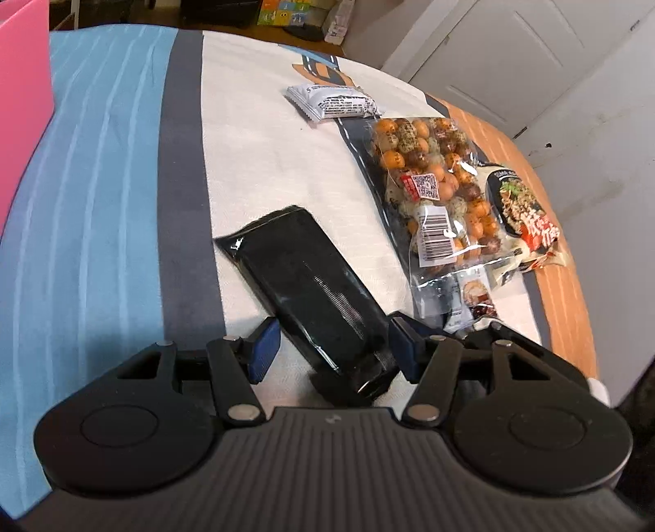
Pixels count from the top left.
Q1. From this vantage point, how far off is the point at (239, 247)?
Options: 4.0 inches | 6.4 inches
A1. 6.4 inches

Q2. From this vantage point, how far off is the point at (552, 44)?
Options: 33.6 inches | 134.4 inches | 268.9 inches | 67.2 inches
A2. 33.6 inches

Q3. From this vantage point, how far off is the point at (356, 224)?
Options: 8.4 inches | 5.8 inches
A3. 8.4 inches

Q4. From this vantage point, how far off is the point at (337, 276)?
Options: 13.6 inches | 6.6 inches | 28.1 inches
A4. 6.6 inches

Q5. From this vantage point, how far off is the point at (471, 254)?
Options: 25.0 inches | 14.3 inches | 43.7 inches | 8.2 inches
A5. 8.2 inches

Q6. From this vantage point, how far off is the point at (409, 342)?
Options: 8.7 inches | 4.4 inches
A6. 4.4 inches

